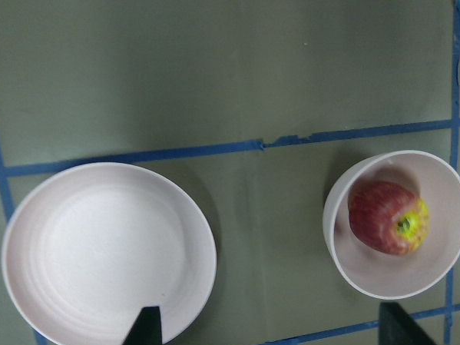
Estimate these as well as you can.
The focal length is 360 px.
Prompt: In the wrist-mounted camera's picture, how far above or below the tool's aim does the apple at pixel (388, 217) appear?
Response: You need 7 millimeters up.

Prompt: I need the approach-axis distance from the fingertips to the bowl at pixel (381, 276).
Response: Approximately 214 millimeters.

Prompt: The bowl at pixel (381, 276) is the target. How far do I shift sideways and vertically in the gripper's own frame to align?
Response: Shift 140 millimeters right and 63 millimeters down.

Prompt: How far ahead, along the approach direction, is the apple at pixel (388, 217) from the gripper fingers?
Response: 186 millimeters along the approach axis.

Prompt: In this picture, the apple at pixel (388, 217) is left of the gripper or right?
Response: Right for the apple at pixel (388, 217).

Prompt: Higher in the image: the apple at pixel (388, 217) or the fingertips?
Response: The apple at pixel (388, 217) is higher in the image.

